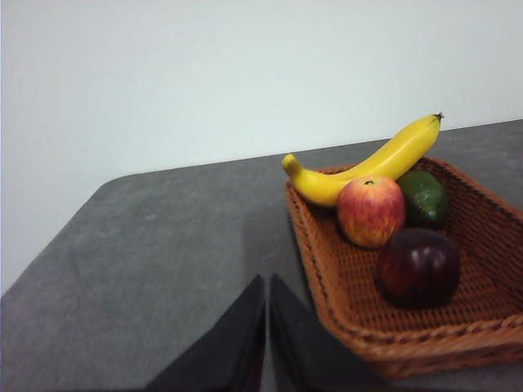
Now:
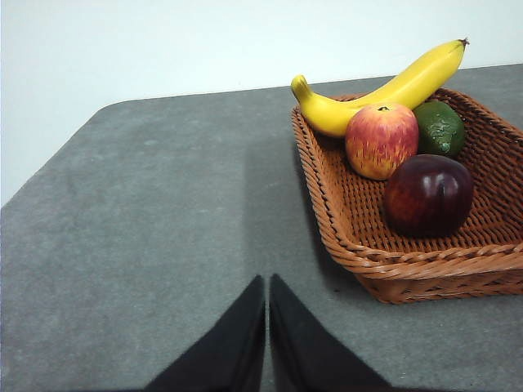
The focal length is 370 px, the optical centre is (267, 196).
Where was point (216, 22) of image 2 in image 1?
[212, 101]
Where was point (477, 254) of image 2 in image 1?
[467, 330]
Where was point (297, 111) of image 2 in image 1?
[289, 185]
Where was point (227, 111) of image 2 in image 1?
[224, 181]
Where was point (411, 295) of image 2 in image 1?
[411, 370]
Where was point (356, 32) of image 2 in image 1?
[341, 103]
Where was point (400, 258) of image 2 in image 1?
[394, 338]
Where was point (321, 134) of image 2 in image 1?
[314, 205]
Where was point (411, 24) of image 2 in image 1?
[391, 94]
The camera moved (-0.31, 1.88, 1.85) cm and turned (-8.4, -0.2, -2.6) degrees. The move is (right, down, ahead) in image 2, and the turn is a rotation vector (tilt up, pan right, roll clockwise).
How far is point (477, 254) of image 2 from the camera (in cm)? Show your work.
Match in image 1: (467, 330)
Lens distortion: small
Without the rotation = (467, 330) rotated by (8.4, 0.2, 2.6) degrees = (455, 280)
Shift in y = 280 - 254 = 26 px
Pixels from centre = 280 - 196 = 84 px
Depth = (focal length * move down - pixels from centre * move ahead) / shift = (370 * 1.88 - 84 * 1.85) / 26 = (695.6 - 155.4) / 26 = 540.2 / 26 = 20.8 cm
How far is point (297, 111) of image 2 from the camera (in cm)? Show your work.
Match in image 1: (289, 185)
Lens distortion: small
Without the rotation = (289, 185) rotated by (8.4, 0.2, 2.6) degrees = (292, 131)
Shift in y = 131 - 111 = 20 px
Pixels from centre = 131 - 196 = -65 px
Depth = (focal length * move down - pixels from centre * move ahead) / shift = (370 * 1.88 - (-65) * 1.85) / 20 = (695.6 - (-120.25)) / 20 = 815.85 / 20 = 40.8 cm
